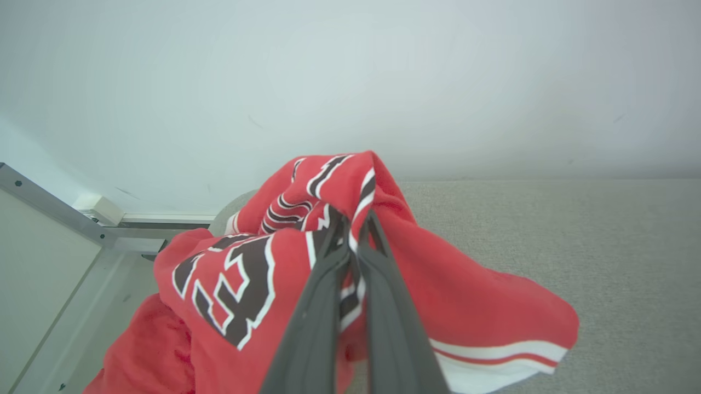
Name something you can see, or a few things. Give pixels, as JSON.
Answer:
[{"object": "garment", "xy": [262, 273]}]

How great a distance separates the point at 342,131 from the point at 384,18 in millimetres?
179

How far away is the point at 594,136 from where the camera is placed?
0.435 meters

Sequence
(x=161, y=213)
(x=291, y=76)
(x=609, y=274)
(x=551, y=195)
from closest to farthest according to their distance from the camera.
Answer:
(x=609, y=274), (x=551, y=195), (x=291, y=76), (x=161, y=213)

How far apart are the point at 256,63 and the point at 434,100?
0.274 metres

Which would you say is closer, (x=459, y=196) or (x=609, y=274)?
(x=609, y=274)

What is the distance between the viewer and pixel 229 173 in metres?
0.558

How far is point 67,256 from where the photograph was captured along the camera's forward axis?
0.635 meters

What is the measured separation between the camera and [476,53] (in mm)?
356

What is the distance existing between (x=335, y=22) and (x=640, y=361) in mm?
469

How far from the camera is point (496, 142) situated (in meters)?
0.461

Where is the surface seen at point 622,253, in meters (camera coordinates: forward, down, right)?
(0.261, 0.045, 0.280)

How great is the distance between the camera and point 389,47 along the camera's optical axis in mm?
358

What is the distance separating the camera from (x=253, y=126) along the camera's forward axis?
18.37 inches

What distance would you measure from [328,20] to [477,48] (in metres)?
0.203

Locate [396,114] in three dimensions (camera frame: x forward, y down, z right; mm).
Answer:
(433, -155, 74)

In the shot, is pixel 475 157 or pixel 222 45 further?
pixel 475 157

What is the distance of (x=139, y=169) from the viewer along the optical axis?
0.564 meters
